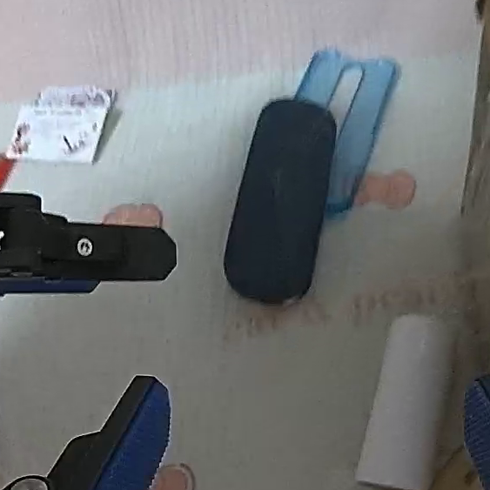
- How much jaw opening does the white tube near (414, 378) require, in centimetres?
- approximately 3.8 cm
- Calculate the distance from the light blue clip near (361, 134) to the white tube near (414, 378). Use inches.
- approximately 8.1 in
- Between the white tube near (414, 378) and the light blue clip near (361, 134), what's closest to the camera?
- the white tube
